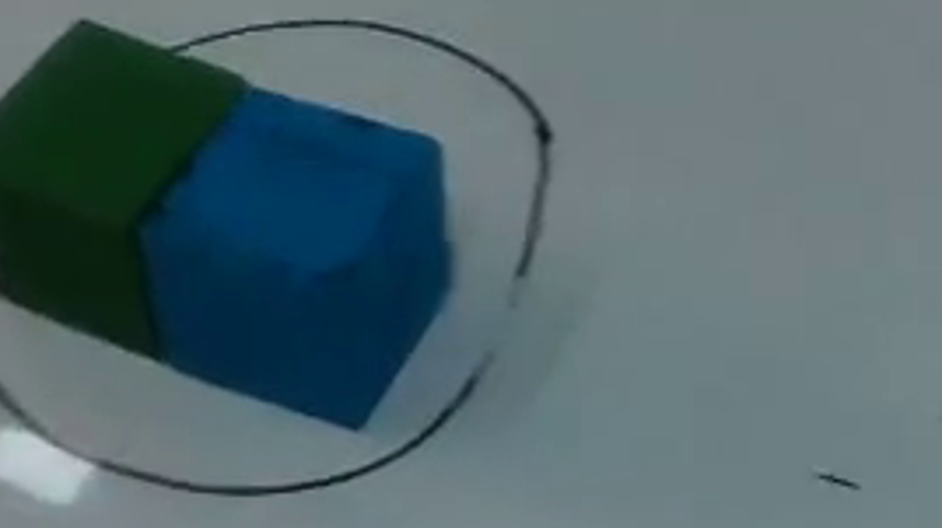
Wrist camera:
If this photo were rotated 90 degrees counterclockwise, would the green cube near x=110, y=117 end up below or above the blue cube near x=295, y=246?
Below
Scanning the picture right to left like Arabic text, which would you reach first, the green cube near x=110, y=117 or the blue cube near x=295, y=246?
The blue cube
Moving your eyes downward from the top of the picture, which do you hit first: the green cube near x=110, y=117 or the blue cube near x=295, y=246?
The green cube
